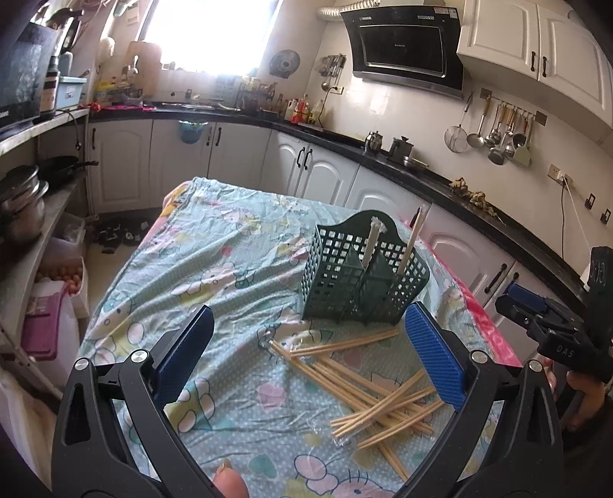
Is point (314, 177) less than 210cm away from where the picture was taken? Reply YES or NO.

YES

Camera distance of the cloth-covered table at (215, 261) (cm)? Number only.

38.7

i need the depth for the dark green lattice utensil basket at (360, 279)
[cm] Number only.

30.7

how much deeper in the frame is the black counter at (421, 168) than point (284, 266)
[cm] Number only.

65.0

